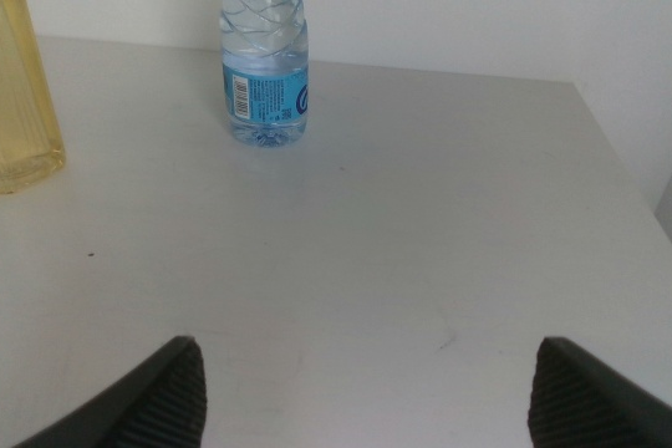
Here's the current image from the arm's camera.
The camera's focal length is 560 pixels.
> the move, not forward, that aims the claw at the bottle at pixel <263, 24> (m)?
left by 0.063 and up by 0.069
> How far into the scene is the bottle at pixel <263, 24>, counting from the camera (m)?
0.404
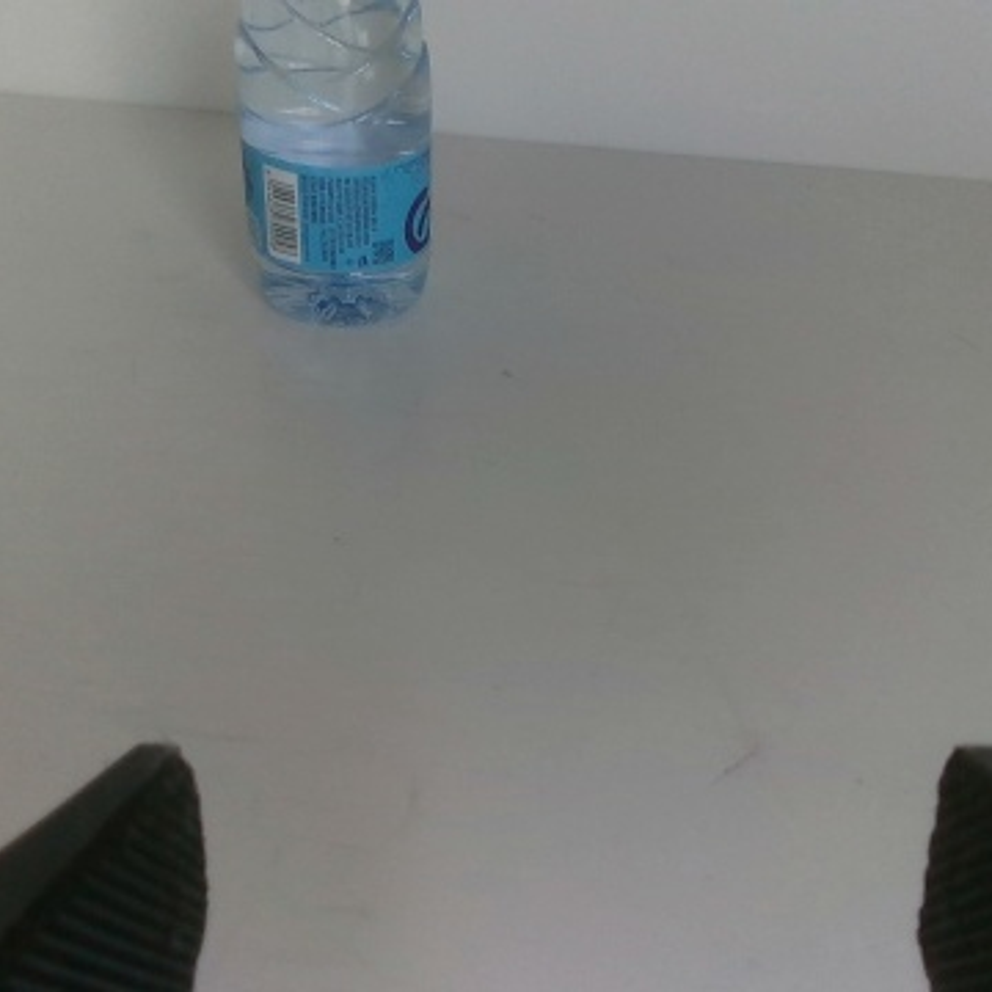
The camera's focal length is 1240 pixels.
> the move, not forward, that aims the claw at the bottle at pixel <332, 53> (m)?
left by 0.064 and up by 0.069
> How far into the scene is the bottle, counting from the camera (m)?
0.406
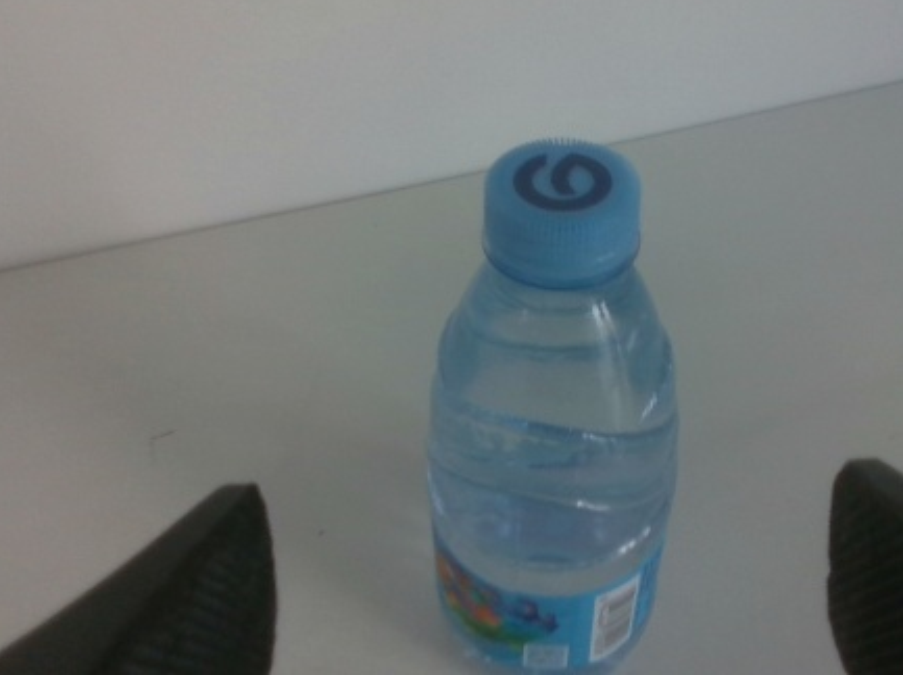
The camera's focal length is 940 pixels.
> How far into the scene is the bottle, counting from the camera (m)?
0.237
